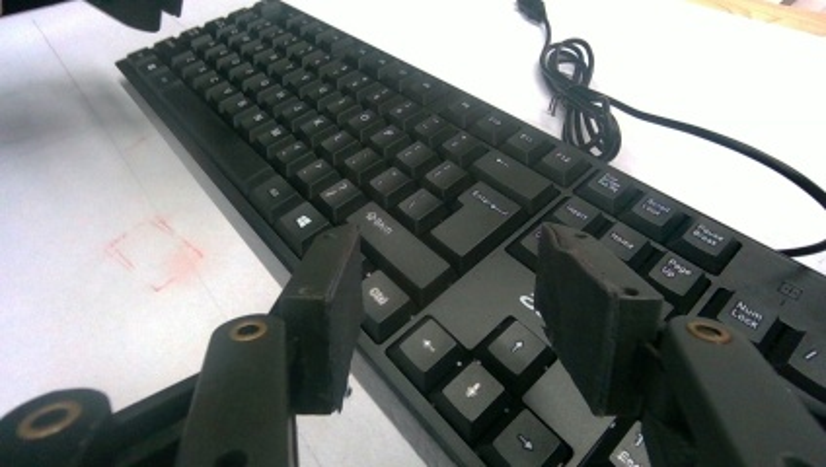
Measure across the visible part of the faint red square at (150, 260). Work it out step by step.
Real size ≈ 2.6 cm
Opposite edges: (136, 278), (175, 232)
Size in the image = √((175 − 136)² + (278 − 232)²) = 60 px
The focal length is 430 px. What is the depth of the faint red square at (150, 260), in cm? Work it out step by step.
Depth = focal length × real size / size in the image = 430 × 2.6 / 60 = 18.6 cm
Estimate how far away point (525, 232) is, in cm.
15.7
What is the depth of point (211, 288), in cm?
17.3
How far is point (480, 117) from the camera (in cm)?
20.5
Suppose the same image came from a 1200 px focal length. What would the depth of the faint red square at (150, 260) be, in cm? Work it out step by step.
Depth = focal length × real size / size in the image = 1200 × 2.6 / 60 = 52.0 cm
